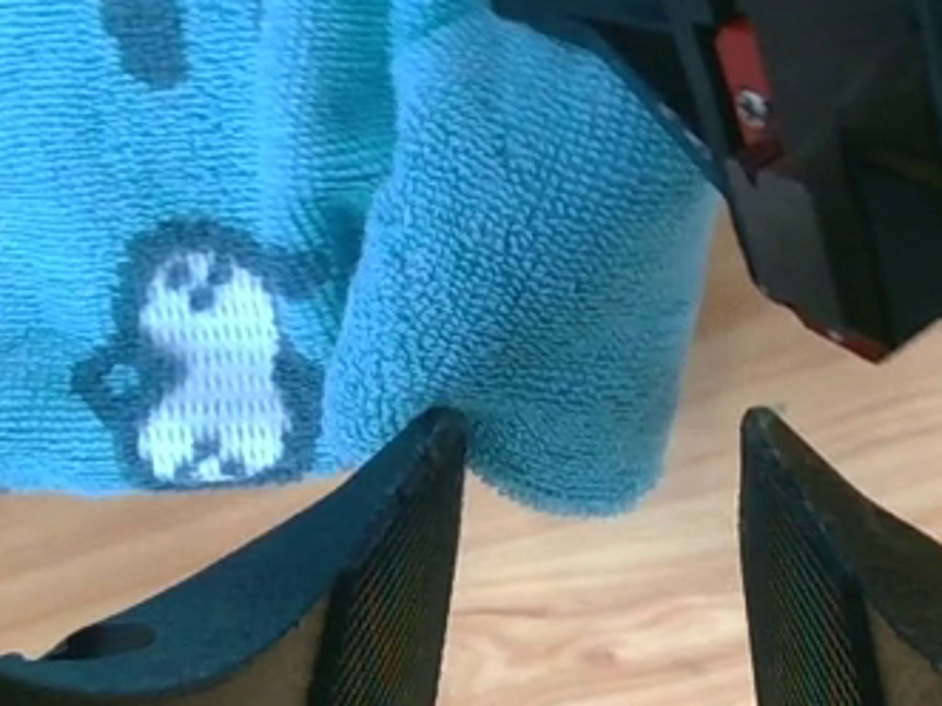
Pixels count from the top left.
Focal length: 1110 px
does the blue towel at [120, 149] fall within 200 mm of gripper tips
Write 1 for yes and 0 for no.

1

